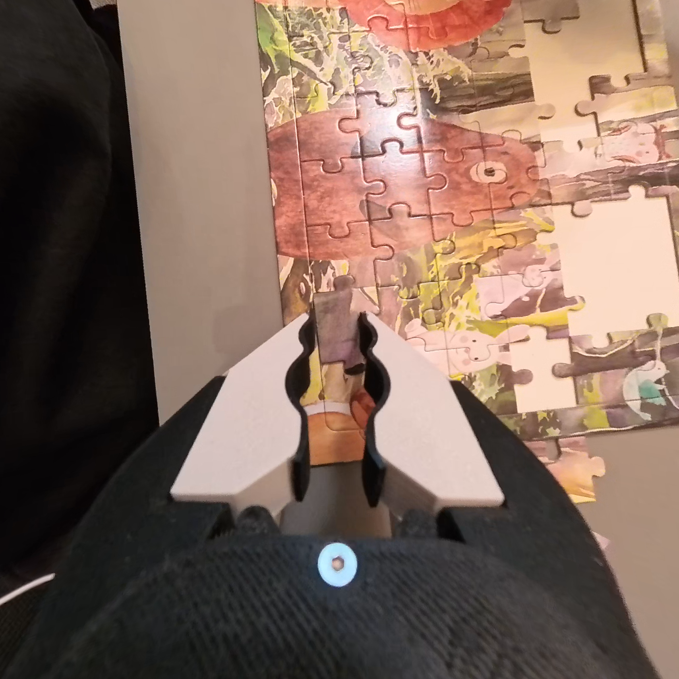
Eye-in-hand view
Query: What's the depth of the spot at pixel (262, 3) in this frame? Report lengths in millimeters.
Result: 170 mm
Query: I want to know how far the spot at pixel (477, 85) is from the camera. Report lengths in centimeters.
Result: 17.0 cm
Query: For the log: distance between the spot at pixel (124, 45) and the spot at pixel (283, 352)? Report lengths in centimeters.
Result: 19.2 cm
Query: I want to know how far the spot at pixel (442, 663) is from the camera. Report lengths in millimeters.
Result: 40 mm
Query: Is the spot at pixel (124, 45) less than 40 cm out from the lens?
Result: yes
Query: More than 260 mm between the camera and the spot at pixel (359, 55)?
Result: no
